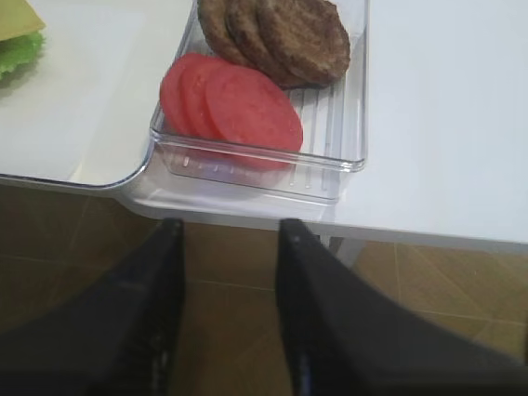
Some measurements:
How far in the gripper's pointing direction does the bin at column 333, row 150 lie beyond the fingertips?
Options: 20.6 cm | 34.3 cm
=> 20.6 cm
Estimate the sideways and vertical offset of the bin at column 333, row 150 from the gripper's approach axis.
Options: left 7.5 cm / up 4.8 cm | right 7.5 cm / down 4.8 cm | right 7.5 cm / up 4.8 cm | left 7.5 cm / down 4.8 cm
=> right 7.5 cm / down 4.8 cm
